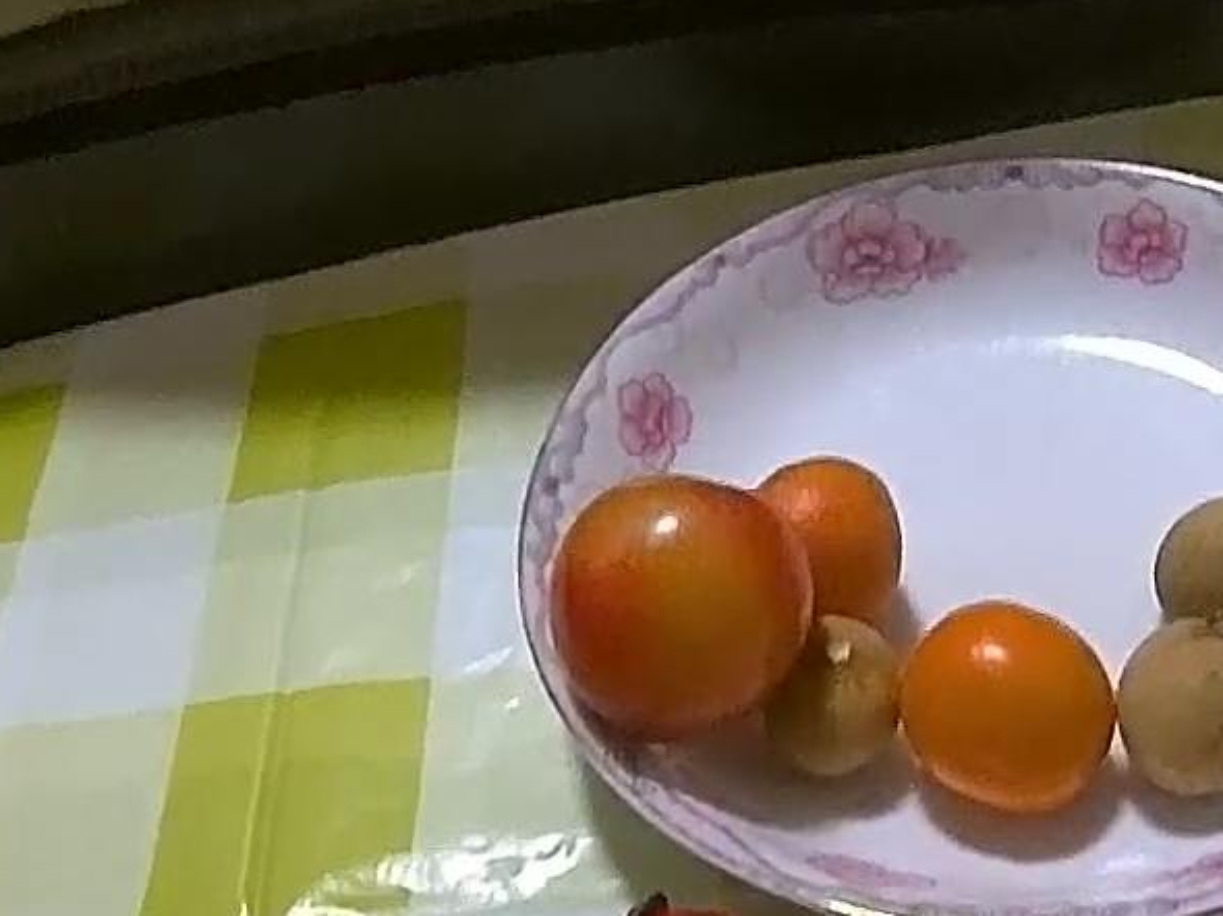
If the small orange fruit at column 1006, row 697 and the larger orange-red fruit at column 683, row 595 swapped places, would the small orange fruit at column 1006, row 697 end up farther right in the picture?
1: no 2: yes
Answer: 1
If motion from the small orange fruit at column 1006, row 697's position to the larger orange-red fruit at column 683, row 595's position continued one more equal step, would it end up to the left or right of the larger orange-red fruit at column 683, row 595?
1: right 2: left
Answer: 2
